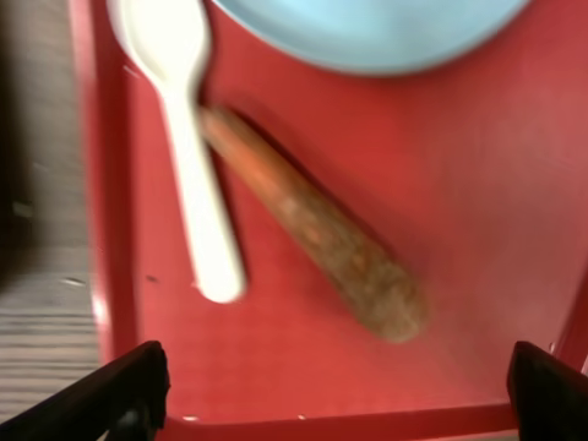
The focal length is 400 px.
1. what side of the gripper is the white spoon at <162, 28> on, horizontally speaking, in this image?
Left.
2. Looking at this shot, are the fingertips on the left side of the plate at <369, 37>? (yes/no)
Yes.
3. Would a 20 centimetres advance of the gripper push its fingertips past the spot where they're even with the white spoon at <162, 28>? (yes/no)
Yes.
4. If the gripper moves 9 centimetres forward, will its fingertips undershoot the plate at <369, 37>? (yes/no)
Yes.
